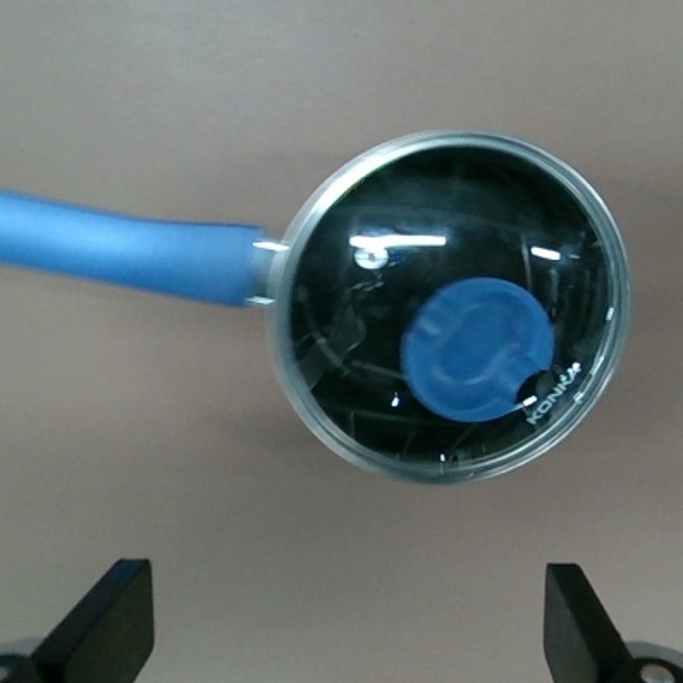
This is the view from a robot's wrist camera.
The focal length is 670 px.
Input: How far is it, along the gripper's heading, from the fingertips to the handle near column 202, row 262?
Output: Roughly 13.9 cm.
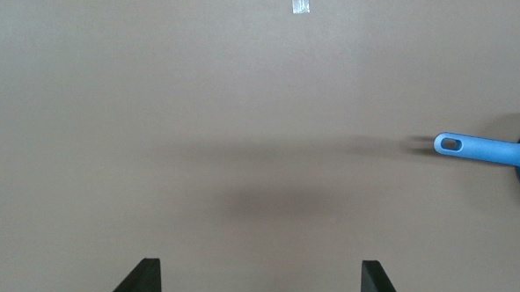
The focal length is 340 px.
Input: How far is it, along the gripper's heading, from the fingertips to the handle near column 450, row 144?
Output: Roughly 29.5 cm.
